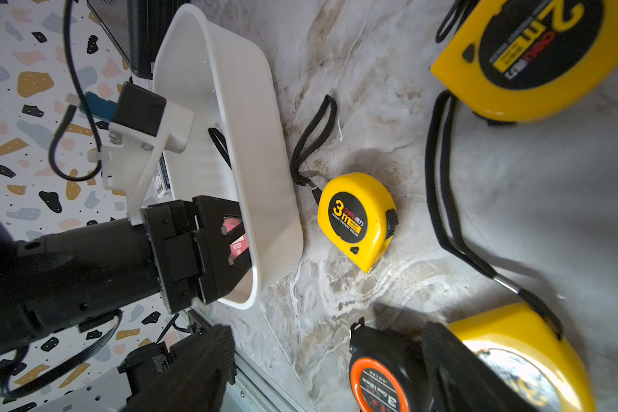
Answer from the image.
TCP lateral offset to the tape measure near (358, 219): 2 cm to the right
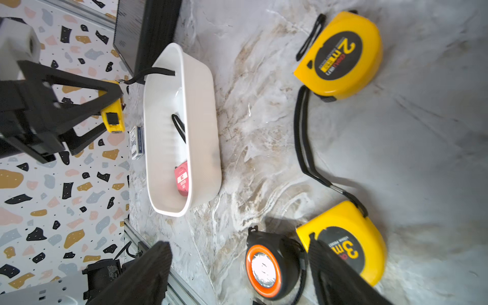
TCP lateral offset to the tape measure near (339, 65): 8 cm to the right
